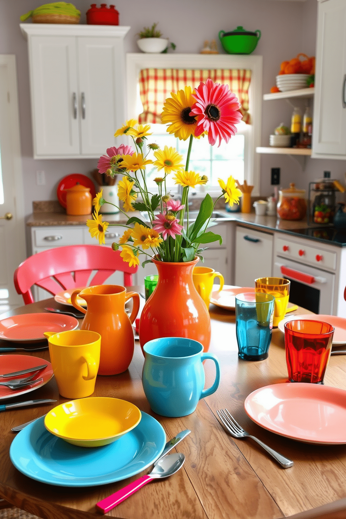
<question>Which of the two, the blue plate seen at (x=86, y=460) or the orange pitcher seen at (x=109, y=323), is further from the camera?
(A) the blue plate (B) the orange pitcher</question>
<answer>B</answer>
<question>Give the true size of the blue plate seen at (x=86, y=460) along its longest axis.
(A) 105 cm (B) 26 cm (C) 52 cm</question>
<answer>B</answer>
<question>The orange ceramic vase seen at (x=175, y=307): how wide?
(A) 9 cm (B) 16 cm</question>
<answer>B</answer>
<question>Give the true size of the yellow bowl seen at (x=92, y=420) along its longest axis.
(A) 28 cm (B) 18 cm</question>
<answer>B</answer>
